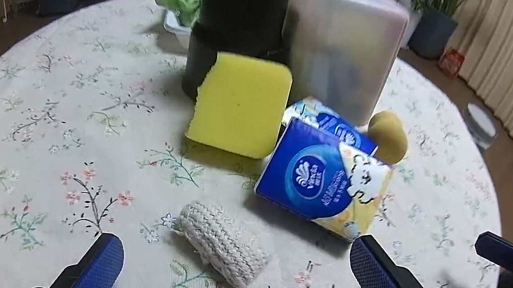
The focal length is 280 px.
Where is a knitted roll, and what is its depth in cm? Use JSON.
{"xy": [222, 251], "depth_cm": 12.8}
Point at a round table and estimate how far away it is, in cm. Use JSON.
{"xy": [14, 150], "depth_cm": 16.0}
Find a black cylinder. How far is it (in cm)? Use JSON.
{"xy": [238, 21], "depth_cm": 17.5}
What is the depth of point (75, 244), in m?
0.13
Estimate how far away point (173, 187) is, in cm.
17.1
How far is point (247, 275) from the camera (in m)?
0.13
